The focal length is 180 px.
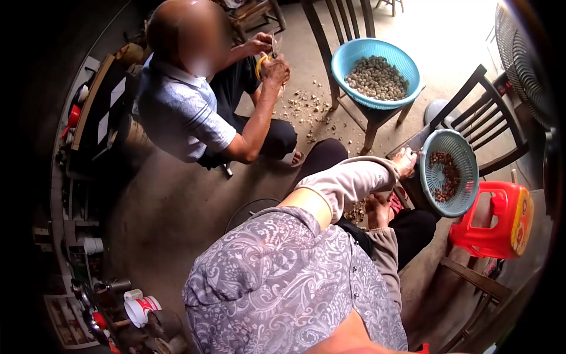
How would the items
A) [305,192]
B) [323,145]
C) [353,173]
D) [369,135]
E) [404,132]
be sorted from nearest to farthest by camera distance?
1. [305,192]
2. [353,173]
3. [323,145]
4. [369,135]
5. [404,132]

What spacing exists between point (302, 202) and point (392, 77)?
25.22 inches

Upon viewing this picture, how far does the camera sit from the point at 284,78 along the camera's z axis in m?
0.540

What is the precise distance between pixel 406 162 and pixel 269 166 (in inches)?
28.02

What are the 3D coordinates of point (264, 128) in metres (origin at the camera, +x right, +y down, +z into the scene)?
(-0.049, -0.140, 0.543)

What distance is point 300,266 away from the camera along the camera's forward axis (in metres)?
0.169

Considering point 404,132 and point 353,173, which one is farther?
point 404,132

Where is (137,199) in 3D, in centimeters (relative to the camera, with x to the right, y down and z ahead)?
(-132.8, 23.5, 129.4)

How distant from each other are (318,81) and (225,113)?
0.639 metres

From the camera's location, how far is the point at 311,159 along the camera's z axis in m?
0.558

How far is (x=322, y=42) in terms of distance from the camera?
1.732 feet

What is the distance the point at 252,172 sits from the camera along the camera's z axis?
3.354 feet

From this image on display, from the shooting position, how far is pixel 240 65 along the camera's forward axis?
706mm

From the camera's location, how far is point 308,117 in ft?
3.286

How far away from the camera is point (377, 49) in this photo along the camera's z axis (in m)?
0.531

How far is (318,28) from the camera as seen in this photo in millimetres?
481

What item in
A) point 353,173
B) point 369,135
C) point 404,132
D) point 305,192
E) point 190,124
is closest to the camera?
point 305,192

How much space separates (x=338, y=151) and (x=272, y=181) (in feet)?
1.718

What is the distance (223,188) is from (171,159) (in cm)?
49.9

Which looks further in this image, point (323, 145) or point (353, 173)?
point (323, 145)

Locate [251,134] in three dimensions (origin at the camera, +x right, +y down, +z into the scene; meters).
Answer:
(-0.086, -0.117, 0.526)

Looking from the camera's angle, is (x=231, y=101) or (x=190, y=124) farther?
(x=231, y=101)

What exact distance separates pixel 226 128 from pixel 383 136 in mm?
794
